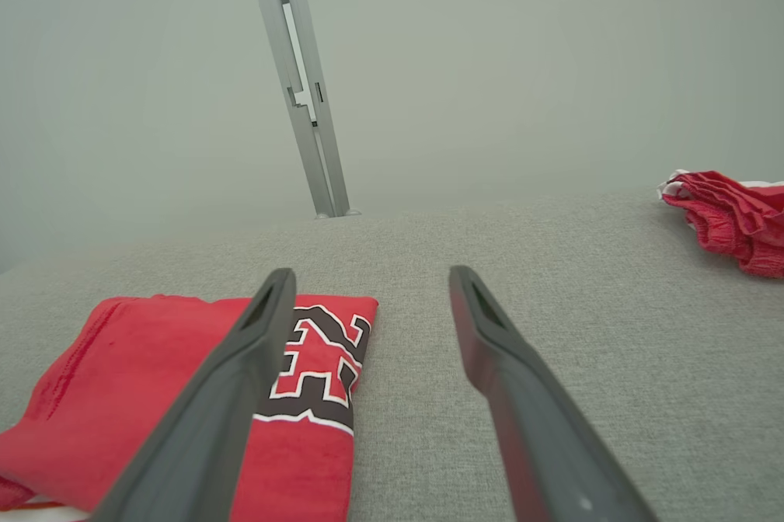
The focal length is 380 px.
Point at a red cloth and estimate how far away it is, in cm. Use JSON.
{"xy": [781, 227], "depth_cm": 24.3}
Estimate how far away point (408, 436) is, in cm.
21.2
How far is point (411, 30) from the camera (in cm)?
65.2
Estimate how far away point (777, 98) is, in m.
0.631
